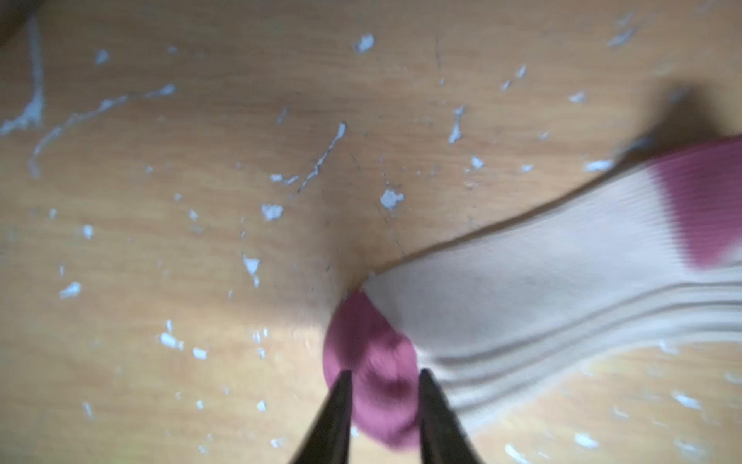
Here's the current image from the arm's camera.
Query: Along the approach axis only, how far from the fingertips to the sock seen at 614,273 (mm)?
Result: 29
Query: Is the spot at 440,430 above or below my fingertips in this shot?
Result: below
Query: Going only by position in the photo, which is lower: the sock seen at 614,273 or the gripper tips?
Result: the gripper tips
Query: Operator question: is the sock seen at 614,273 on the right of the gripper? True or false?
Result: true
